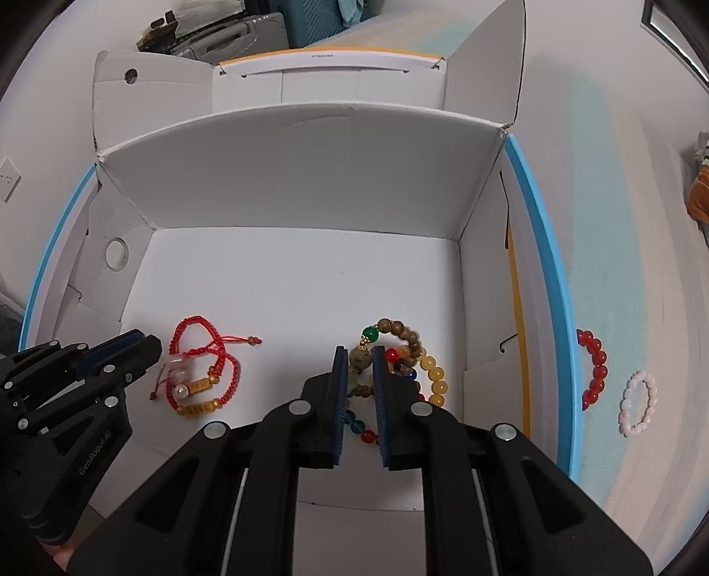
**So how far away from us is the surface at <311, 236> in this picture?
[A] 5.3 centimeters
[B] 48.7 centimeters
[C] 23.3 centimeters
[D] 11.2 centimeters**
C

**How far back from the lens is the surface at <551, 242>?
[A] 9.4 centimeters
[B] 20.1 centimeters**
A

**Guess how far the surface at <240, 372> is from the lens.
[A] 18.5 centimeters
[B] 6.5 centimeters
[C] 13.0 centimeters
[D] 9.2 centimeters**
A

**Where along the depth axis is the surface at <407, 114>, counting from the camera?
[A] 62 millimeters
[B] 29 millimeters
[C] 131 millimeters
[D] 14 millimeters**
C

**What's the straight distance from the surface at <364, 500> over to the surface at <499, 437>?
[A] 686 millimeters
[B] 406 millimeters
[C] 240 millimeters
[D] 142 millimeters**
D

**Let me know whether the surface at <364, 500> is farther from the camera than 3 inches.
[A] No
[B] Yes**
B

